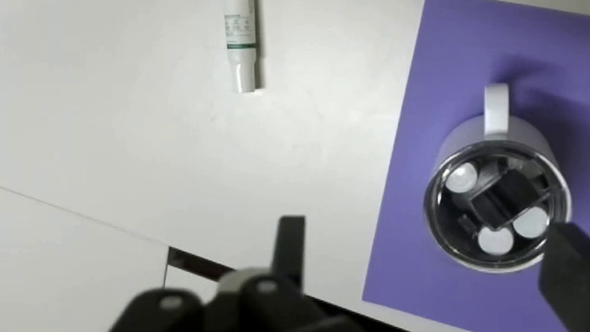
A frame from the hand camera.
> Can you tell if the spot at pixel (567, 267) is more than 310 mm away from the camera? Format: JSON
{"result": false}
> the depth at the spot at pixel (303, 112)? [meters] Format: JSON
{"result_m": 0.484}
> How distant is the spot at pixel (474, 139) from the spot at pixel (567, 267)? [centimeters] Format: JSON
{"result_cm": 23.4}
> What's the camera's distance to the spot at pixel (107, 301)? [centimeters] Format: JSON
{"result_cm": 59.8}
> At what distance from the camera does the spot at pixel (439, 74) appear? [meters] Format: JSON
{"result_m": 0.442}
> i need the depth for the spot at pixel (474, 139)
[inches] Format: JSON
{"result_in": 14.6}
